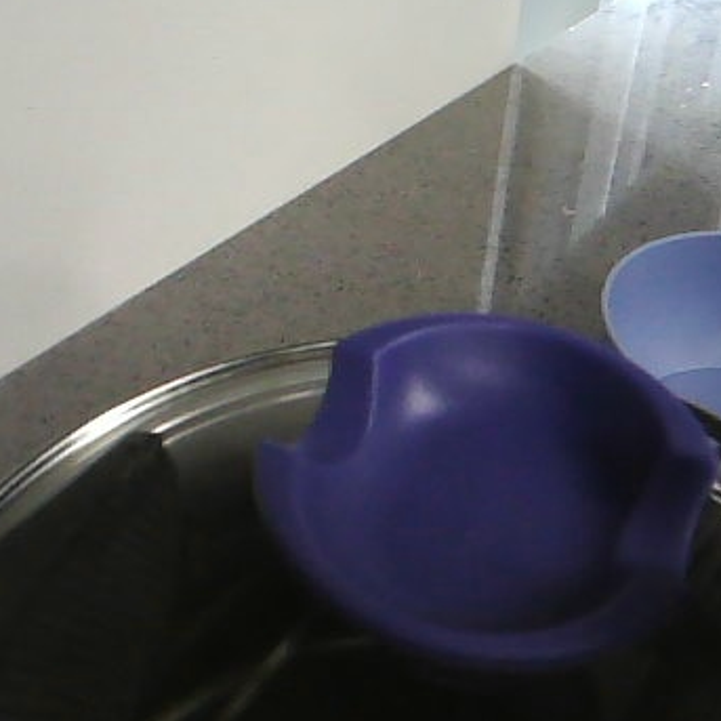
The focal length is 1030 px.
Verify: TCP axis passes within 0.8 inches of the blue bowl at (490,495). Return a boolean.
True

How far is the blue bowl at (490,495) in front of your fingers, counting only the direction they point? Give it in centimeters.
1.5 centimeters.

